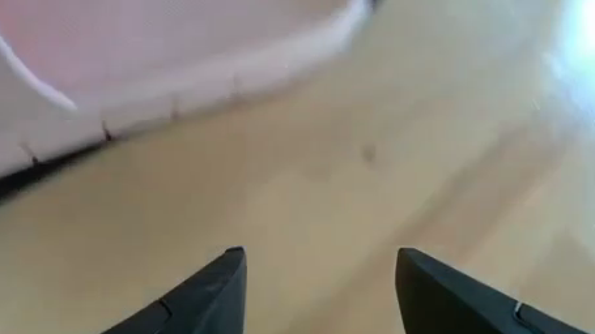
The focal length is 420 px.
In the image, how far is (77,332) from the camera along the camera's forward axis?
119 millimetres

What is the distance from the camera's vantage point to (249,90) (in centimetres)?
17.3

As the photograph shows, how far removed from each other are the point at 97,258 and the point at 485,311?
11.1 cm

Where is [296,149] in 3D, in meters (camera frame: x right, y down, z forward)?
(-0.001, -0.007, 0.167)

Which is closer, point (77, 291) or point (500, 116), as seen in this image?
point (77, 291)

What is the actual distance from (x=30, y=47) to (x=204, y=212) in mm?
87

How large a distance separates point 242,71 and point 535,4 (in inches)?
7.35

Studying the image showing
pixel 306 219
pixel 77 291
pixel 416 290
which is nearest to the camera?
pixel 416 290

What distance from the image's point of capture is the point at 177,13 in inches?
6.85

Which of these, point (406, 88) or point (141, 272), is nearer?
point (141, 272)

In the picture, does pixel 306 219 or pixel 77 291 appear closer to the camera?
pixel 77 291

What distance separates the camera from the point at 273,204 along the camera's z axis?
0.155 meters

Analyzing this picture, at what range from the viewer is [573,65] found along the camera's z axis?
0.788 feet

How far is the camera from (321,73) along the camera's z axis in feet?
0.615

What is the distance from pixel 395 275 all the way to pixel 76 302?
95 millimetres

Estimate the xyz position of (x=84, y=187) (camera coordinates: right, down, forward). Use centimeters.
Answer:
(-7.2, 0.7, 13.7)

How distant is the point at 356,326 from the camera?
0.144 m

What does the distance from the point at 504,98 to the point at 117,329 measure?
0.681 feet

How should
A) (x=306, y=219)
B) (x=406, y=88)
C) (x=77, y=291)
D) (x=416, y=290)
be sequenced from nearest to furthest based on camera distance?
(x=416, y=290)
(x=77, y=291)
(x=306, y=219)
(x=406, y=88)

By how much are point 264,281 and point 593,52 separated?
0.760 ft

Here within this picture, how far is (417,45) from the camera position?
0.212 metres

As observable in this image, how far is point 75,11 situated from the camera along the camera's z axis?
160 mm

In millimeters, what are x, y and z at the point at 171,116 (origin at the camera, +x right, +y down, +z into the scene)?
(-47, -19, 158)
